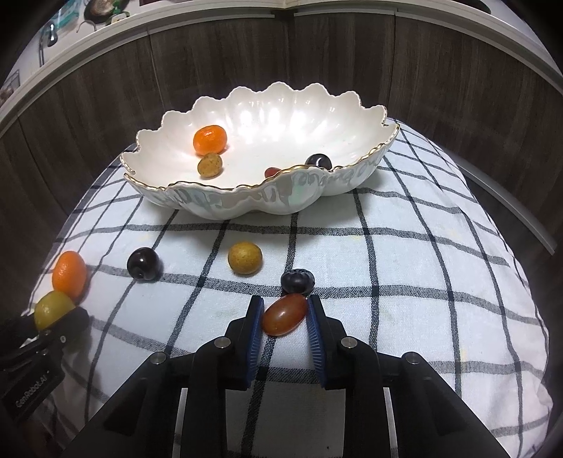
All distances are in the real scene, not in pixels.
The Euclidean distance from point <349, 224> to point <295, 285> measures 77 mm.
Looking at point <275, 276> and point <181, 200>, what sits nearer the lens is point <181, 200>.
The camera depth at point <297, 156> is 238 mm.
